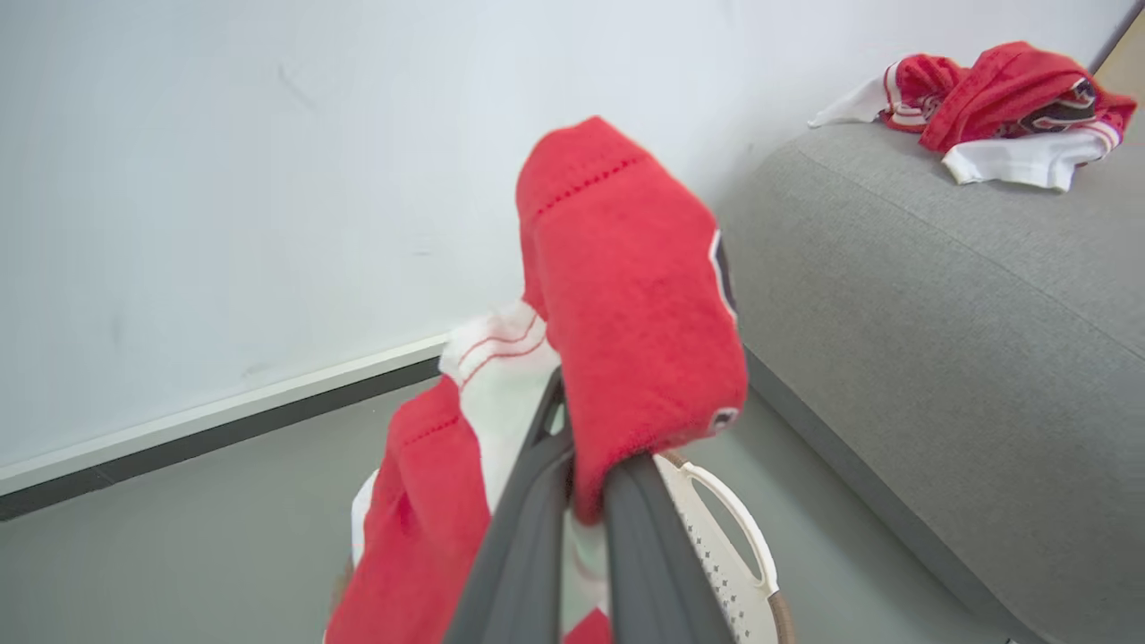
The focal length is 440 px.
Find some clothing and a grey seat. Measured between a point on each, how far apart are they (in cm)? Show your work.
Clothing: at (1027, 92), depth ≈ 34.7 cm
Grey seat: at (940, 298), depth ≈ 36.3 cm
Offset across the image ≈ 18.9 cm
Depth offset = 36.3 − 34.7 = 1.6 cm
Straight-line distance = √(offset across the image² + depth offset²) = √(18.9² + 1.6²) = 19.0 cm
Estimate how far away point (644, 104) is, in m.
0.501
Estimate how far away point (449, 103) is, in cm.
39.8
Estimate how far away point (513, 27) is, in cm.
38.2
